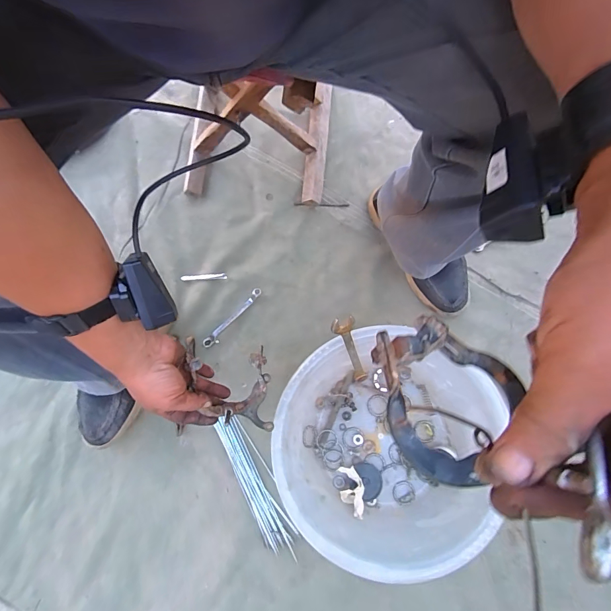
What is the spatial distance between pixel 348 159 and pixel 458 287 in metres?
0.327

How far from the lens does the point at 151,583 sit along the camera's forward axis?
59.4 cm

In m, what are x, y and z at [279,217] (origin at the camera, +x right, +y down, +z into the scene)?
(-0.051, -0.171, 0.715)

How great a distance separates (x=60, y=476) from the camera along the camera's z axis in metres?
0.622

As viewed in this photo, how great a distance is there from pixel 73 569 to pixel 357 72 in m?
0.807

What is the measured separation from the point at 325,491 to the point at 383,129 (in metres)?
0.682

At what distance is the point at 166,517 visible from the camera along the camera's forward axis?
61.0 cm

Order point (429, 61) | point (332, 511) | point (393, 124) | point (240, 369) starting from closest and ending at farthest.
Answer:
1. point (429, 61)
2. point (332, 511)
3. point (240, 369)
4. point (393, 124)

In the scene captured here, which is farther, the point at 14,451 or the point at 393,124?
the point at 393,124

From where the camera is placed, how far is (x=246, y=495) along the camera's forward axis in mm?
609

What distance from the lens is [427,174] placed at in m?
0.432

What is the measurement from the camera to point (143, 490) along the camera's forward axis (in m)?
0.621

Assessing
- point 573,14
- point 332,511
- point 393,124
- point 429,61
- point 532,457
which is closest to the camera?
point 532,457

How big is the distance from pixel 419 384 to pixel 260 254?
37.2 cm

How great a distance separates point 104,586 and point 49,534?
123 millimetres

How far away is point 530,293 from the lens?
2.203 feet

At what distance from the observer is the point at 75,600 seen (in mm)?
586

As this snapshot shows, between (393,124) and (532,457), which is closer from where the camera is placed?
(532,457)

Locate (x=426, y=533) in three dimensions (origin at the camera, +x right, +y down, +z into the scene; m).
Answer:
(0.178, 0.335, 0.543)

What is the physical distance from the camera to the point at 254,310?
68.3 cm

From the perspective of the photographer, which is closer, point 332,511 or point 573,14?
point 573,14

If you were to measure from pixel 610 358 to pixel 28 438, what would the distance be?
78.3cm

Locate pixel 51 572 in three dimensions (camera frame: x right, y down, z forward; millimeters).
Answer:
(-407, 429, 593)
